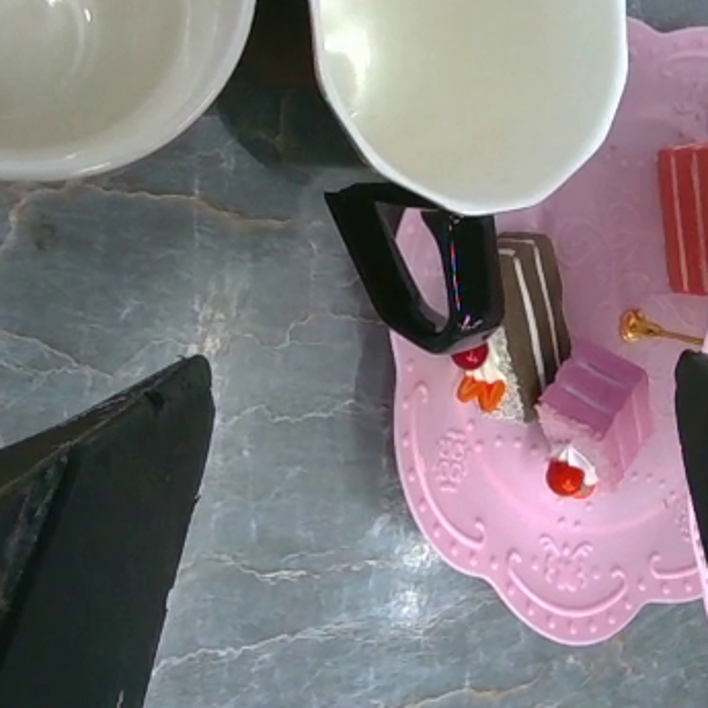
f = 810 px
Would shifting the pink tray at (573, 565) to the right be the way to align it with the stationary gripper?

No

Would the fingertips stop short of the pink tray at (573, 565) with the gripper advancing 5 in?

No

